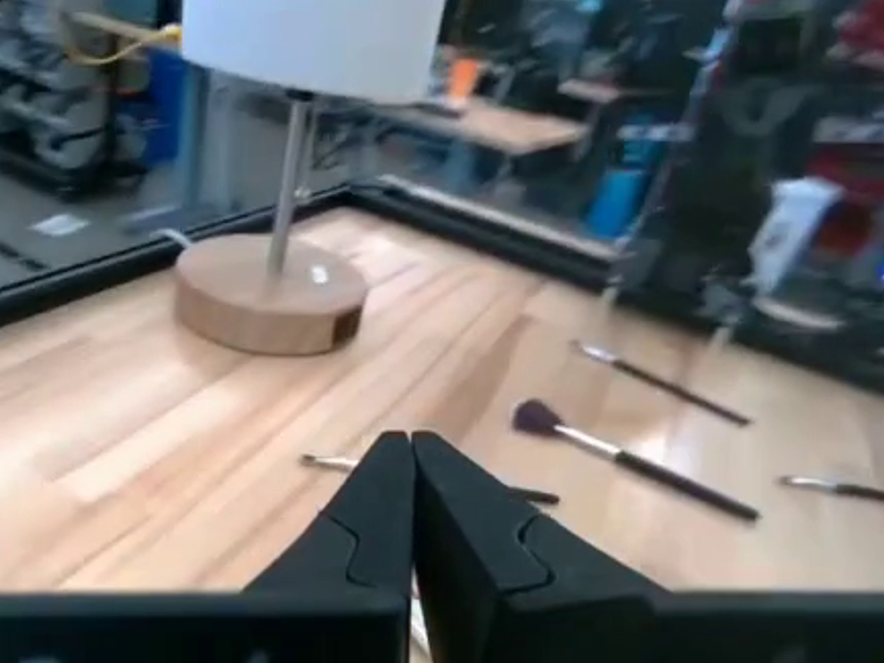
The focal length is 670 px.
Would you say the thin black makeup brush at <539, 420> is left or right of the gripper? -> right
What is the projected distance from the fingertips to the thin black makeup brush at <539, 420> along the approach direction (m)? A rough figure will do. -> 0.29 m
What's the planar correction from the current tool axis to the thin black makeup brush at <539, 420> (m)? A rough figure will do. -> right 0.11 m, then down 0.13 m
